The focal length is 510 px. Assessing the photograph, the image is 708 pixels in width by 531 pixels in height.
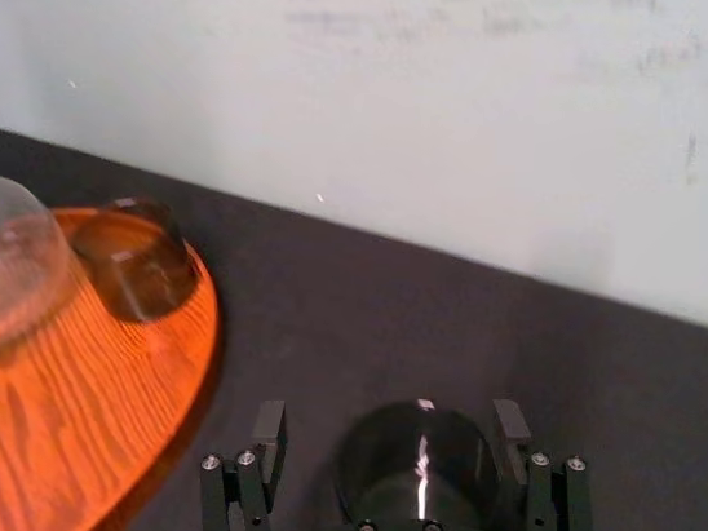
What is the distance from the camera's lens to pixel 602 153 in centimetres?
30.3

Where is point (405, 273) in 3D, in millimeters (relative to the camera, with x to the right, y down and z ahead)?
(38, 6, 377)

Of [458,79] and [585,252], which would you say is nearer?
[458,79]

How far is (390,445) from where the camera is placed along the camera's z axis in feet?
0.771

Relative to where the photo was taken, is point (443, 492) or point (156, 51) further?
point (156, 51)

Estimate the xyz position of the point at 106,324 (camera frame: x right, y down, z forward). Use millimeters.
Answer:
(-169, 41, 353)

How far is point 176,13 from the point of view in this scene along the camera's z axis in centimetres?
40.5

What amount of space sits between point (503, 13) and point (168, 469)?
1.017 ft

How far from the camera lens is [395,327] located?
33.6 centimetres

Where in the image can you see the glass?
(419, 461)

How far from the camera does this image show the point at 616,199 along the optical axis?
315mm

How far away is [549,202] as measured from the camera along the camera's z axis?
0.339 meters

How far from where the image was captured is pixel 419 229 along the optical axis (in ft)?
1.339

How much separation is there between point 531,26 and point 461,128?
7.7cm

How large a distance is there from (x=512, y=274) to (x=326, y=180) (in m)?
0.170

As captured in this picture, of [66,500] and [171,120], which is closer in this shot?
[66,500]

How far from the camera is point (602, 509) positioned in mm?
236

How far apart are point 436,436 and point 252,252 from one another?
0.238 metres
